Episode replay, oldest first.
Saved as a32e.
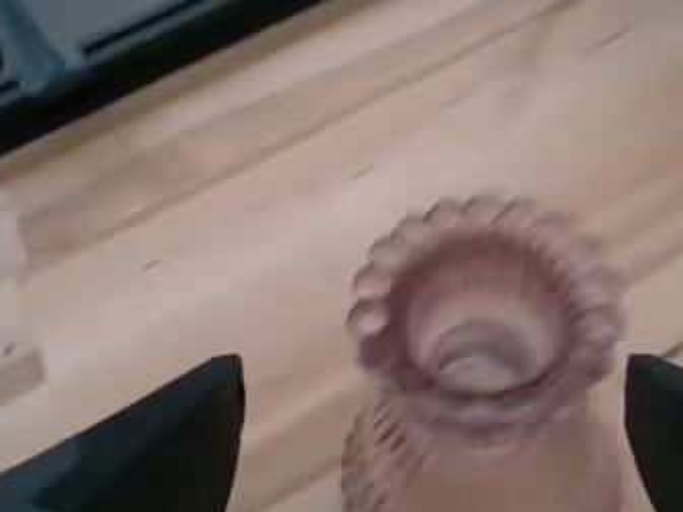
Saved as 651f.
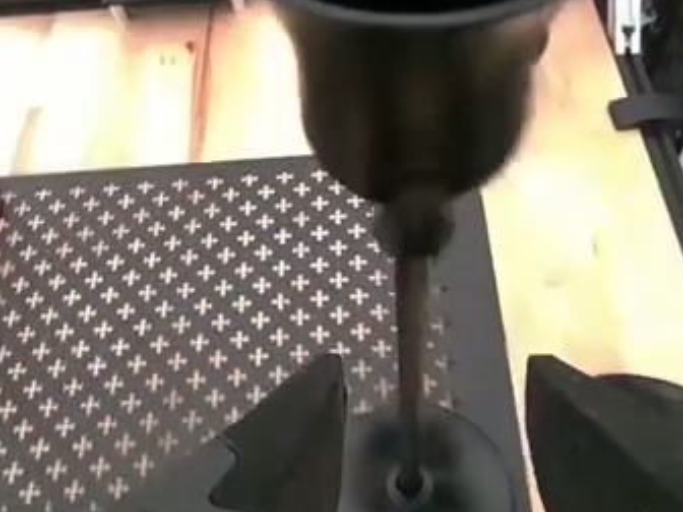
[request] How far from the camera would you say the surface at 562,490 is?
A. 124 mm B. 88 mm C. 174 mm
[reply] B. 88 mm
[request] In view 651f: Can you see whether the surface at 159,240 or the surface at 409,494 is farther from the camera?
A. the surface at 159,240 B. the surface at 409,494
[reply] A. the surface at 159,240
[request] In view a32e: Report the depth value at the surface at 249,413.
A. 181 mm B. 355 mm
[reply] A. 181 mm
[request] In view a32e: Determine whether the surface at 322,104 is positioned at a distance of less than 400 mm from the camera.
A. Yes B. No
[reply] A. Yes
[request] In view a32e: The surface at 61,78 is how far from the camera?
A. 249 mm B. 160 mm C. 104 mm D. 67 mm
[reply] A. 249 mm
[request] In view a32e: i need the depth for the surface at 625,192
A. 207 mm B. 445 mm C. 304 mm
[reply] A. 207 mm
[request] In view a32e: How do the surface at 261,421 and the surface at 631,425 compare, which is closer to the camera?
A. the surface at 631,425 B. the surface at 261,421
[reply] A. the surface at 631,425
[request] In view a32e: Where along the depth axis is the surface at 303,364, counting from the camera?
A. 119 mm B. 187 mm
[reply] B. 187 mm
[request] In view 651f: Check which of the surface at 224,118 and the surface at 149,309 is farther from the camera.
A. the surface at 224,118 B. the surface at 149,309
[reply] A. the surface at 224,118
